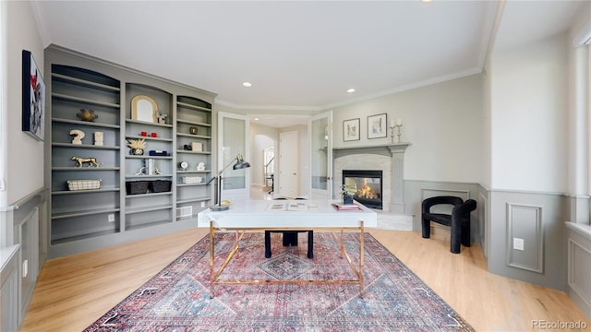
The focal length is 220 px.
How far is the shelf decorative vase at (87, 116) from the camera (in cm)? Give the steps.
Endpoints: (76, 113), (98, 116)
True size ≈ 30.1 cm
Size in the image = √((98 − 76)² + (116 − 113)²) = 22 px
Depth = focal length × true size / size in the image = 220 × 30.1 / 22 = 301.0 cm
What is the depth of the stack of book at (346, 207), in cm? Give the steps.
Endpoints: (333, 206), (360, 207)
True size ≈ 25.6 cm
Size in the image = √((360 − 333)² + (207 − 206)²) = 27 px
Depth = focal length × true size / size in the image = 220 × 25.6 / 27 = 208.6 cm
